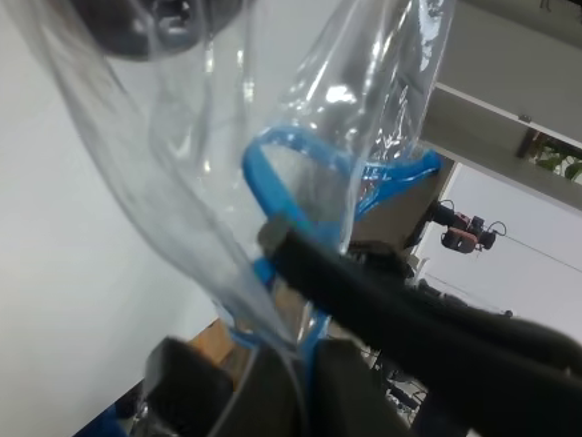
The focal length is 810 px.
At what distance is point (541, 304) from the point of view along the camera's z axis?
4606 millimetres

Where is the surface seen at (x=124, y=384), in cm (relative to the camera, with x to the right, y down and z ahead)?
(-13.5, 13.5, 65.9)

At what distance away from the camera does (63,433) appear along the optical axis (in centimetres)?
56.8

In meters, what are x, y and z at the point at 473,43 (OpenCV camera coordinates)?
(0.788, -0.757, 3.486)

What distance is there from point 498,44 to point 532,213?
137.0 cm

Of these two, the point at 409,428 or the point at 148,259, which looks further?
the point at 148,259

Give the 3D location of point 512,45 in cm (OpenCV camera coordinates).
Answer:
(94.8, -74.0, 346.8)

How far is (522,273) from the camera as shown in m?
4.582

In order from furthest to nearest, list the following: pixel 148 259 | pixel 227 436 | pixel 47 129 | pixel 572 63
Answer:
pixel 572 63 > pixel 148 259 > pixel 47 129 > pixel 227 436

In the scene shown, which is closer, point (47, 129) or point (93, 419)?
point (47, 129)

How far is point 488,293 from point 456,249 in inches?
12.67

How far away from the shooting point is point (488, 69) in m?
3.480

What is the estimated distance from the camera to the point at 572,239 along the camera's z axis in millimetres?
4565

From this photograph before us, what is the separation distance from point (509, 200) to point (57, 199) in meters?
4.350

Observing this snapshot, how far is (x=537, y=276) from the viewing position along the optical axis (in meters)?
4.585

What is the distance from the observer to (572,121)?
3.442 m

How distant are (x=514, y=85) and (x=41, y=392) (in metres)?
3.246

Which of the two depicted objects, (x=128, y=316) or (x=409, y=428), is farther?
(x=128, y=316)

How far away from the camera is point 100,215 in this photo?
457 mm

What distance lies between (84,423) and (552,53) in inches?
127.11

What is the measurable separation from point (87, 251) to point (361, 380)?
377 millimetres

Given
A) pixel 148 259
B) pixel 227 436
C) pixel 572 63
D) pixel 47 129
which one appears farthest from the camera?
pixel 572 63

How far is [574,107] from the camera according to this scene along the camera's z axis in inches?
135.44
